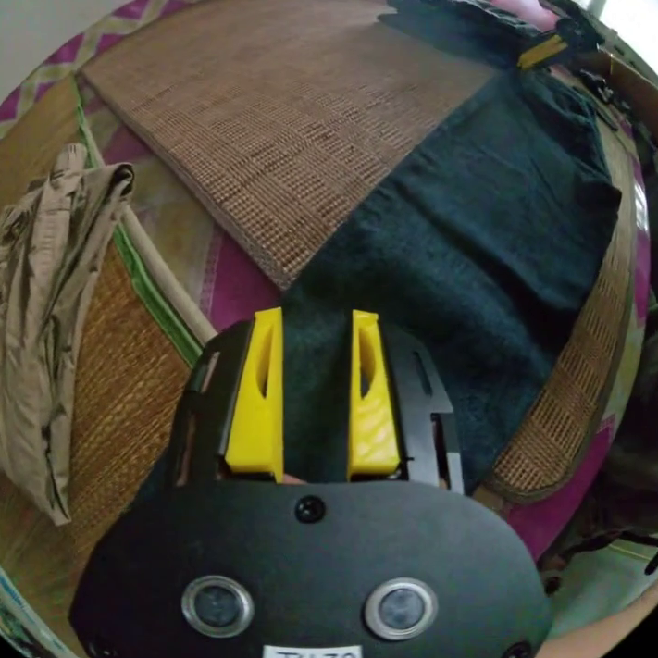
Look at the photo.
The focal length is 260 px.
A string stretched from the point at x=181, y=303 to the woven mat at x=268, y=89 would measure 0.418 meters.
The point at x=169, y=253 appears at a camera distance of 0.292 meters.
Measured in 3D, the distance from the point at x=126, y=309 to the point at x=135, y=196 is 0.205 meters.
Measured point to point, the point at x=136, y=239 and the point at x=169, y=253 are 0.053 meters apart.
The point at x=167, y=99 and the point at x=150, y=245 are 0.386 meters apart.
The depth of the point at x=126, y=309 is 0.248 meters.
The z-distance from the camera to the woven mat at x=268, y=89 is 0.343 meters.
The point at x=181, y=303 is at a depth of 0.263 meters.
